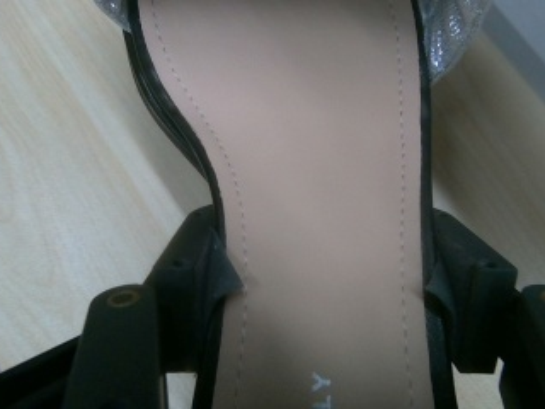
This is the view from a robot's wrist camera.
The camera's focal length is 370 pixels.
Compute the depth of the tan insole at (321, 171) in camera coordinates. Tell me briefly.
Its depth is about 8.9 cm.

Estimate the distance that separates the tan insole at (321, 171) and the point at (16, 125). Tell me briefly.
About 13.4 cm.

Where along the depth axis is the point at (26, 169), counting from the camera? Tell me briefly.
Roughly 14.9 cm from the viewpoint.

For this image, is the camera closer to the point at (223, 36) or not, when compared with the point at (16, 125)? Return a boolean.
true

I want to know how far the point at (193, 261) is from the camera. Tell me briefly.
7.2 cm or so.

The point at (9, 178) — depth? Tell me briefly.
It's roughly 14.9 cm from the lens.

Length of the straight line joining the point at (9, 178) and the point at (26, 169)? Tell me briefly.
The distance is about 0.7 cm.

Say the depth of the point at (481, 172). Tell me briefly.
14.0 cm.

